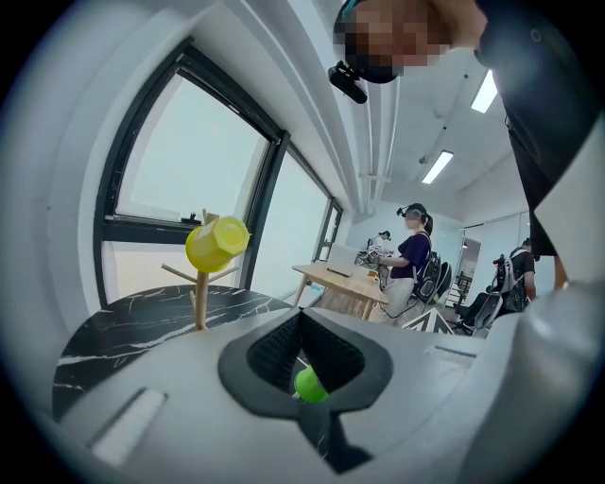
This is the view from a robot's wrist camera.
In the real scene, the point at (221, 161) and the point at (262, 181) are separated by 0.324 m, point to point.
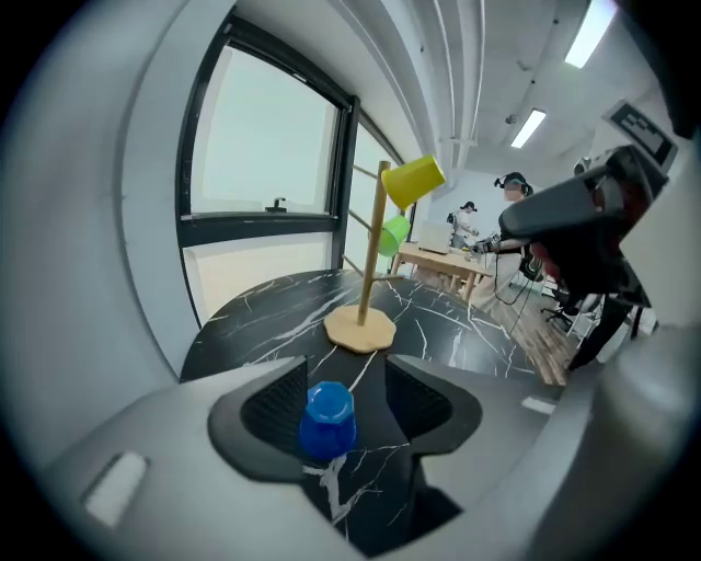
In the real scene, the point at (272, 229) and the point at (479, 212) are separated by 4.446 m, point to point.
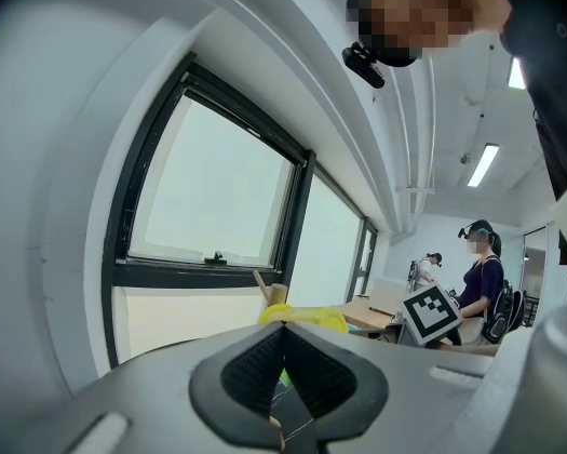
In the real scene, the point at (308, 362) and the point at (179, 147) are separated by 0.818 m, point to point.
